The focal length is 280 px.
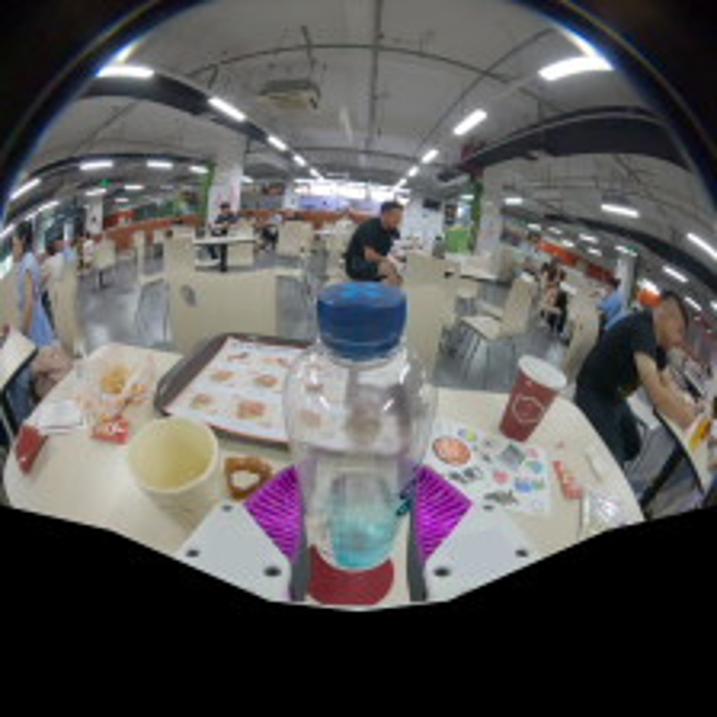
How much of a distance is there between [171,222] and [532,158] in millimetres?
8084

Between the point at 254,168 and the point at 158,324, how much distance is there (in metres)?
6.188

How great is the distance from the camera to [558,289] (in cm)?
335.2

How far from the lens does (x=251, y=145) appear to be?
5107 mm

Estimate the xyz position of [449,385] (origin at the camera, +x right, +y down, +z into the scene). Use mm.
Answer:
(673, 216, 2027)

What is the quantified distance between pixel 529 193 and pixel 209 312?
7.961 metres

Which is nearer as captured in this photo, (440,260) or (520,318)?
(440,260)

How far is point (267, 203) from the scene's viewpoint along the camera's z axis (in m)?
6.445

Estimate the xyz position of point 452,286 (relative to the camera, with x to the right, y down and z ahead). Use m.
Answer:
(0.552, -0.420, 1.568)

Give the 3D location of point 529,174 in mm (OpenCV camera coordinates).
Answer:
(3876, -4174, 4392)

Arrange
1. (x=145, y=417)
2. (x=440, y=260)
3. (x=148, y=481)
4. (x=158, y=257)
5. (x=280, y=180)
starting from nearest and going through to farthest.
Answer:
(x=148, y=481), (x=145, y=417), (x=440, y=260), (x=158, y=257), (x=280, y=180)

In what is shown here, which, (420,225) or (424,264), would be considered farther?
(420,225)

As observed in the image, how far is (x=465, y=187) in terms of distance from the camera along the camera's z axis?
20.041 feet

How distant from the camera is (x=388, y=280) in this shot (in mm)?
2268

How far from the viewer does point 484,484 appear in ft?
1.053

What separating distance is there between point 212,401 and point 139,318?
3.173 metres

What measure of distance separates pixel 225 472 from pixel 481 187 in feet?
23.576

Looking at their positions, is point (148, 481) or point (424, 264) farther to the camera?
point (424, 264)

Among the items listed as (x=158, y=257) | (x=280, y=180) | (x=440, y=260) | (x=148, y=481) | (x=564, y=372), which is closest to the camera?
(x=148, y=481)

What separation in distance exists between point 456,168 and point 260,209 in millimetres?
5251

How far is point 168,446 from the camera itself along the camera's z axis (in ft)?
0.730

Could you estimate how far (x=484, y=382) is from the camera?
2.129m

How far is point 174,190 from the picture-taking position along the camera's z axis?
5391 millimetres
